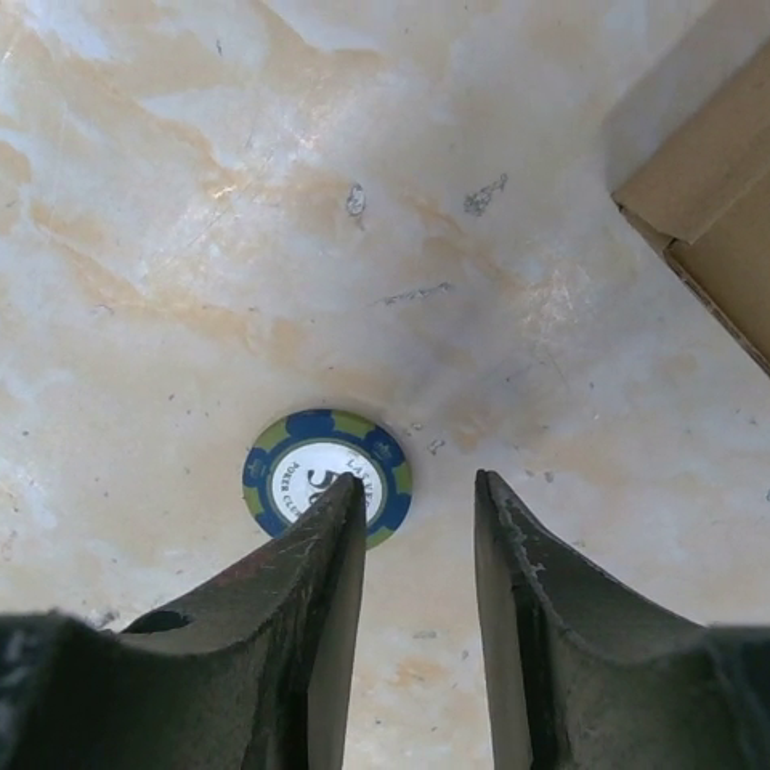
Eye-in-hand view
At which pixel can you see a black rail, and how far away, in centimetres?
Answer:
I can't see the black rail here.
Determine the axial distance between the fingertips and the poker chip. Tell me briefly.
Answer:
Roughly 1.1 centimeters ahead of the tips.
